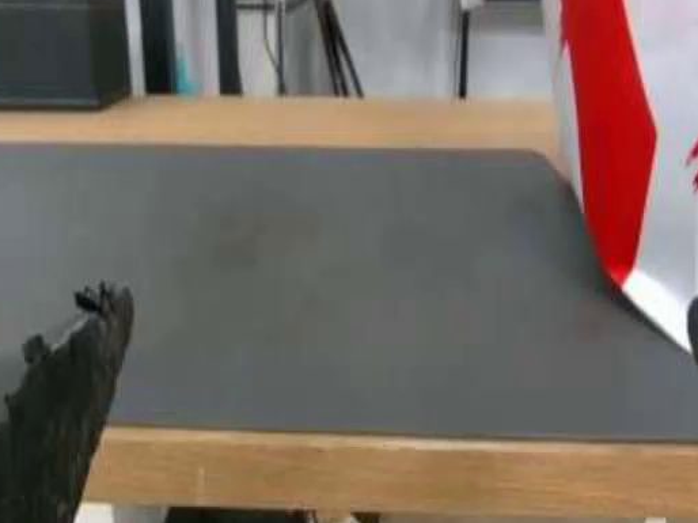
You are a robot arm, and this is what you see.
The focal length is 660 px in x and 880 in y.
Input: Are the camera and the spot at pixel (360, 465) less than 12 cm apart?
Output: no
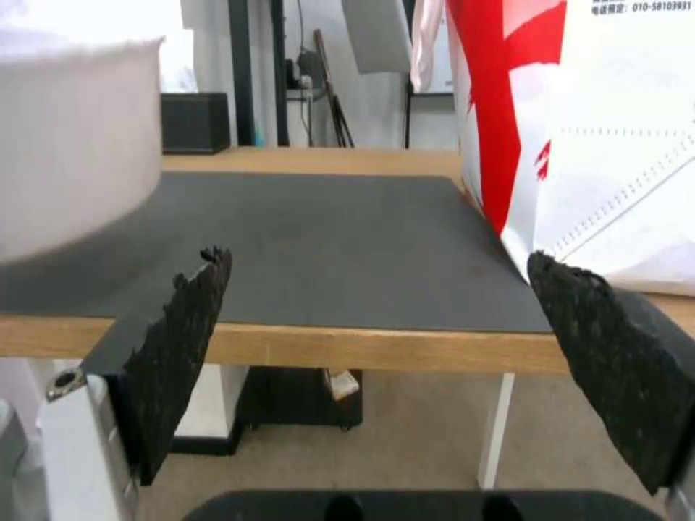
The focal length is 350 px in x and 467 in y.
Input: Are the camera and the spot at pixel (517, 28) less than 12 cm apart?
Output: no
